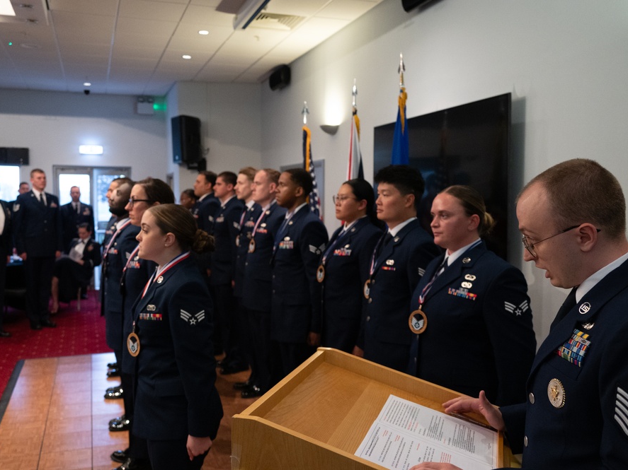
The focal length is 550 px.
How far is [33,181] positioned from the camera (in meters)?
6.57

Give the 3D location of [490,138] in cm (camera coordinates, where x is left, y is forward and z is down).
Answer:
(-111, 347, -61)

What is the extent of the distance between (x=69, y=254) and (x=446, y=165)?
5.60 meters

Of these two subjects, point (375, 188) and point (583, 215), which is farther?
point (375, 188)

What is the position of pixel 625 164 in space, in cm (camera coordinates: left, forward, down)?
(-150, 267, -34)

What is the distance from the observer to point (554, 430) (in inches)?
42.7

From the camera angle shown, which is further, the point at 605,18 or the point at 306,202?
the point at 306,202

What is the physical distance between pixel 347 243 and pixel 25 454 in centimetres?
233

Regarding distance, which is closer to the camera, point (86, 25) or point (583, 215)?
point (583, 215)

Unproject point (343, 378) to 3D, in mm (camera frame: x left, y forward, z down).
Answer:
(-88, 1634, 429)

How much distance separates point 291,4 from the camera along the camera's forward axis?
5.05 m

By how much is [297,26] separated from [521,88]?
3066 millimetres

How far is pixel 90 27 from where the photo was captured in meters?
5.84

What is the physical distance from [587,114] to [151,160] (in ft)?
29.0

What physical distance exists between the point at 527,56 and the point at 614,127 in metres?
0.84

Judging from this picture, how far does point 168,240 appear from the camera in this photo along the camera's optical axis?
2248mm

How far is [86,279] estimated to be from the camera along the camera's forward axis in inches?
293

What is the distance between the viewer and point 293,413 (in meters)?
1.31

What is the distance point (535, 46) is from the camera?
3.25m

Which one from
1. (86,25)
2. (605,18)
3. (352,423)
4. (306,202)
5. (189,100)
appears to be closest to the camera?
(352,423)

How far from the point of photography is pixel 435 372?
212 cm

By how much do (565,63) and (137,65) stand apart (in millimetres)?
6194

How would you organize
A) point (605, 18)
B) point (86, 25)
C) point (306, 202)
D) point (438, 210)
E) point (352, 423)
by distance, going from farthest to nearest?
point (86, 25)
point (306, 202)
point (605, 18)
point (438, 210)
point (352, 423)
